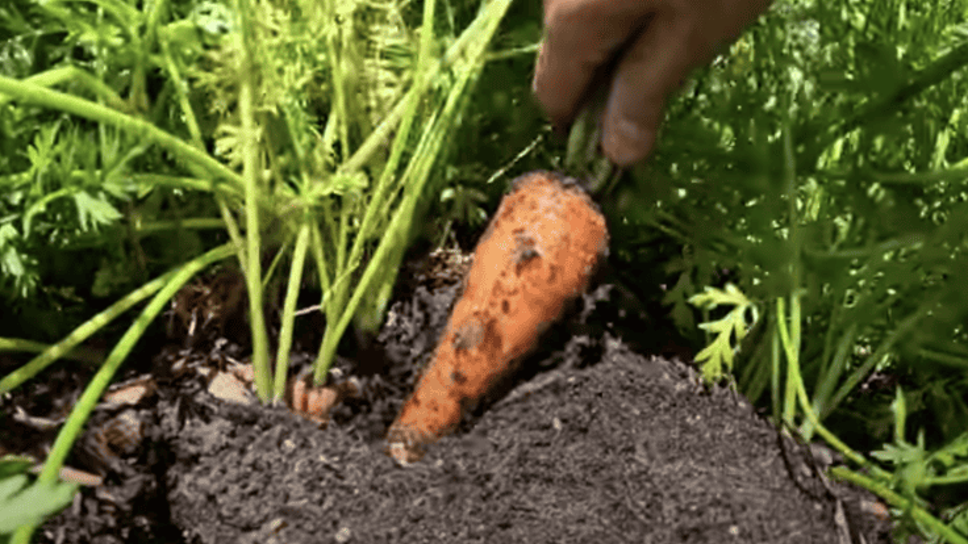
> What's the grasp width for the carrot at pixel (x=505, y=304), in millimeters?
38
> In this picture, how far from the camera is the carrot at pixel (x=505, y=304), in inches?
27.7
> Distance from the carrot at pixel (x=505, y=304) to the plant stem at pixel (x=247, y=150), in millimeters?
124
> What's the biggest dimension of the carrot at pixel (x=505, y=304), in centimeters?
13.4
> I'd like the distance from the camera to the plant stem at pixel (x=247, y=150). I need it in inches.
26.5
